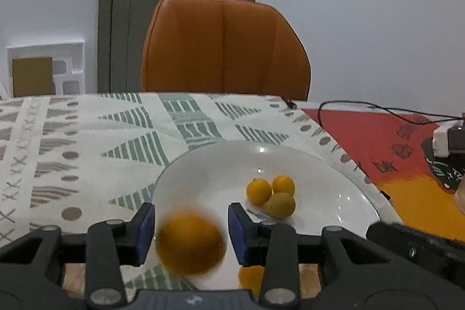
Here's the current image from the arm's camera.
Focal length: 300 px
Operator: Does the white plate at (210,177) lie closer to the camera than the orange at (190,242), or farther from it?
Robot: Farther
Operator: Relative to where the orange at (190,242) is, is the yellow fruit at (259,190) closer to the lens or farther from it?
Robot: Farther
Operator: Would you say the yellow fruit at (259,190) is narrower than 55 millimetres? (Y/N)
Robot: Y
